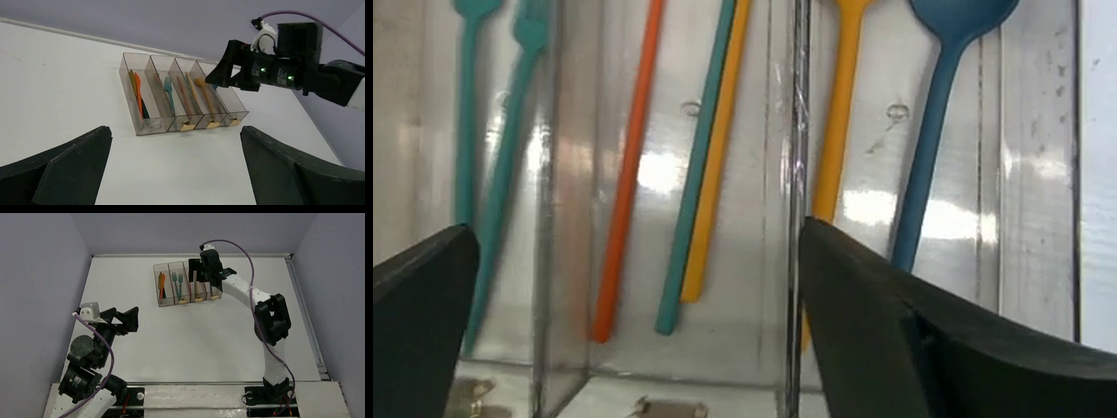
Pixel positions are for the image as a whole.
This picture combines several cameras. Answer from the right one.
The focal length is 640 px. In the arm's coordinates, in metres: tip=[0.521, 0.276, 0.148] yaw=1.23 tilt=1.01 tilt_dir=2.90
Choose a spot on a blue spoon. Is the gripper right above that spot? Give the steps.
Blue spoon: pixel (955, 18)
Going straight down, the gripper lands at: (691, 235)
Gap right in the image ≈ 0.099 m
Gap up in the image ≈ 0.076 m
Image right, in the arm's axes = (cos(yaw), sin(yaw)) = (cos(1.23), sin(1.23)) = (0.334, 0.942)
Image up, in the arm's axes = (-sin(yaw), cos(yaw)) = (-0.942, 0.334)
Move = gap right · image right + gap up · image up = 0.099 · (0.334, 0.942) + 0.076 · (-0.942, 0.334) = (-0.039, 0.119) m
New position = tip + move = (0.521, 0.276) + (-0.039, 0.119) = (0.482, 0.395) m
Distance to move = √((-0.039)² + 0.119²) = 0.125 m
Lined up (within 0.02 m)? 0.125 ≥ 0.02, so no
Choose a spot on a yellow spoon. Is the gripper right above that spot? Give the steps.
Yellow spoon: pixel (852, 4)
Going straight down, the gripper lands at: (691, 235)
Gap right in the image ≈ 0.063 m
Gap up in the image ≈ 0.085 m
Image right, in the arm's axes = (cos(yaw), sin(yaw)) = (cos(1.23), sin(1.23)) = (0.334, 0.942)
Image up, in the arm's axes = (-sin(yaw), cos(yaw)) = (-0.942, 0.334)
Move = gap right · image right + gap up · image up = 0.063 · (0.334, 0.942) + 0.085 · (-0.942, 0.334) = (-0.059, 0.088) m
New position = tip + move = (0.521, 0.276) + (-0.059, 0.088) = (0.462, 0.364) m
Distance to move = √((-0.059)² + 0.088²) = 0.106 m
Lined up (within 0.02 m)? 0.106 ≥ 0.02, so no
